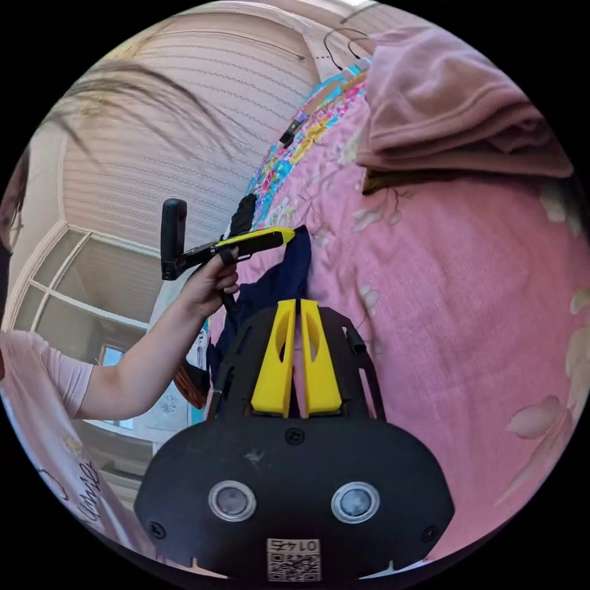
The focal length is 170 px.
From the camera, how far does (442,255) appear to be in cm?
9.9

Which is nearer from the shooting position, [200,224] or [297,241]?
[297,241]

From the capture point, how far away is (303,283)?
0.783 feet

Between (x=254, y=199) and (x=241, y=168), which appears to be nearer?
(x=254, y=199)

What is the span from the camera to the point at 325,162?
26.6cm

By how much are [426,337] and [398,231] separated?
10.0 centimetres

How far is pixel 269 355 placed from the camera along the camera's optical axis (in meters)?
0.078

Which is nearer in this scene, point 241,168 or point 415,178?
point 415,178

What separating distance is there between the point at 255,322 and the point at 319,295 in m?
0.131

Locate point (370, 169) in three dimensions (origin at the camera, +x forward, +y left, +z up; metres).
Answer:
(0.168, -0.098, 0.168)

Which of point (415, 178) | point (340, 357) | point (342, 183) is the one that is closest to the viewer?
point (340, 357)

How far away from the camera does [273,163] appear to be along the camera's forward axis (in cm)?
70.2

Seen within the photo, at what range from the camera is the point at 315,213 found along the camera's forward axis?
25.6 centimetres

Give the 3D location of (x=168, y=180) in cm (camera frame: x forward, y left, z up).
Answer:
(105.8, 112.3, 107.3)

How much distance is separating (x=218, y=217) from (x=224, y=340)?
1.478 metres

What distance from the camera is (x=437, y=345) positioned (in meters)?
0.090

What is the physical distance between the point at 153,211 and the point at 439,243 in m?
2.066

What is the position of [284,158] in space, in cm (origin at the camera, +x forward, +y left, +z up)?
(55.6, 3.9, 58.1)

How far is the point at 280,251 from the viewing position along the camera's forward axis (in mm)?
339

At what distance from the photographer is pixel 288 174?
45.4 centimetres

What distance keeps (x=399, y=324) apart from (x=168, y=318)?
305 mm

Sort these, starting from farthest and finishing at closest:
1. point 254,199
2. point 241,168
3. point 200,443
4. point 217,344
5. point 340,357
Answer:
point 241,168, point 254,199, point 217,344, point 340,357, point 200,443

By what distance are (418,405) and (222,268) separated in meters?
0.275
